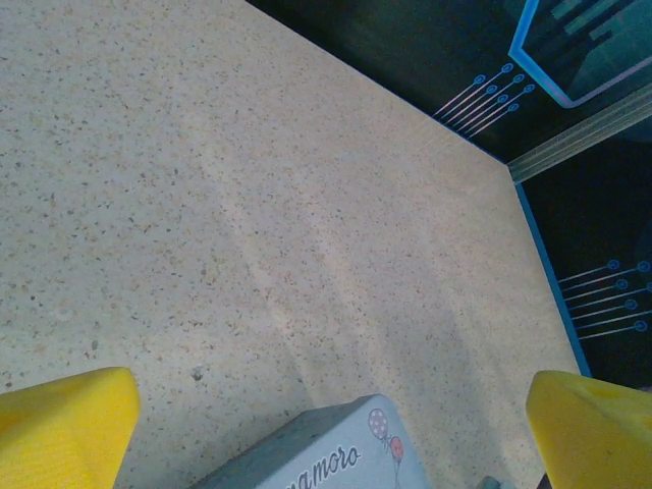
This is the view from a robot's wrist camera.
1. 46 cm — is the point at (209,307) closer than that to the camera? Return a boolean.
true
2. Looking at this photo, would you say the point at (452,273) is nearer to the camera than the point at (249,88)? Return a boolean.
false
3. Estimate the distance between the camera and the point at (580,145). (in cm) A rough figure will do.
76 cm
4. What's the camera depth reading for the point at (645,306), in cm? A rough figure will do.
65 cm
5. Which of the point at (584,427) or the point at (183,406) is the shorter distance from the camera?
the point at (584,427)
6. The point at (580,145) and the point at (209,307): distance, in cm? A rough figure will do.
79 cm
